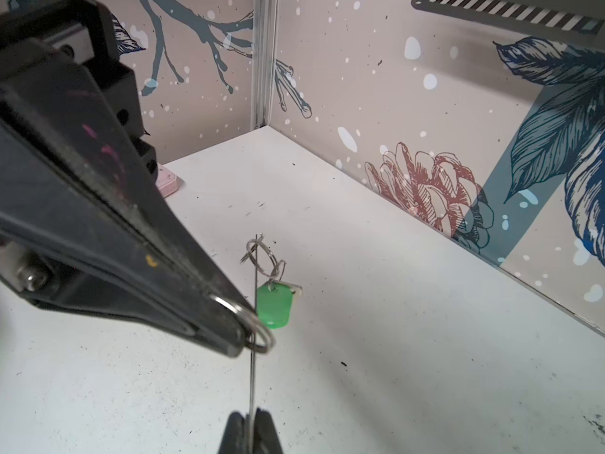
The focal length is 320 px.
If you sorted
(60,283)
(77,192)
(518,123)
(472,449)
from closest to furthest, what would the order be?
(77,192) → (60,283) → (472,449) → (518,123)

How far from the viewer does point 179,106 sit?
73.0cm

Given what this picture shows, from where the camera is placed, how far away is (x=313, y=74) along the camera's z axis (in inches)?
30.04

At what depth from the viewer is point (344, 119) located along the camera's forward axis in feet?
2.467

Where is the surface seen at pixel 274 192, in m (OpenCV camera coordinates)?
(-0.063, -0.066, 0.673)

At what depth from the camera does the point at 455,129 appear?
0.614 m

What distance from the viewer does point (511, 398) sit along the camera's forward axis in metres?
0.441

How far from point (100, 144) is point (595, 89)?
1.977 feet

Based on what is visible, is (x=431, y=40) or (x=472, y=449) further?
(x=431, y=40)

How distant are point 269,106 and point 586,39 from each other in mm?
659

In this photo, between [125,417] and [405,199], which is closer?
[125,417]

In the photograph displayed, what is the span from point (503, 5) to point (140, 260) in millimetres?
469

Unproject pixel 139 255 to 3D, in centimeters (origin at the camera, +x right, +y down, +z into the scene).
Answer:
(-3.7, 0.6, 6.8)

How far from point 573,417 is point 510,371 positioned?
0.070 meters

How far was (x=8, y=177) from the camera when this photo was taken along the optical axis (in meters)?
0.059

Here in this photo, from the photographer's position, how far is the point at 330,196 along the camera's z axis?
687 millimetres

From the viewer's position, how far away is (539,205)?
57.1 centimetres
